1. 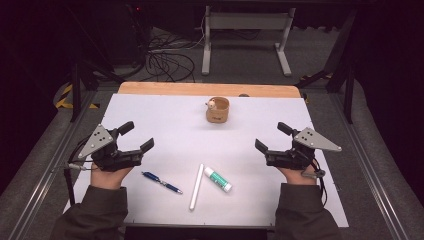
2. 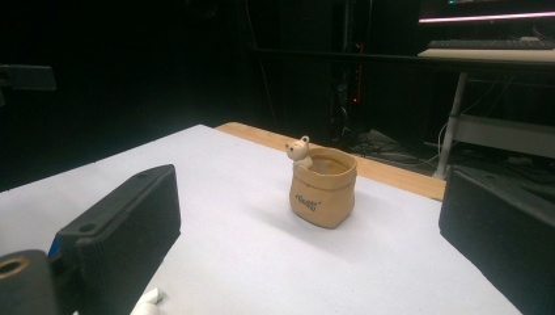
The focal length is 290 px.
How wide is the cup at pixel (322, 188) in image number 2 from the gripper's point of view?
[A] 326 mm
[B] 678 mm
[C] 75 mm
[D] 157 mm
[C] 75 mm
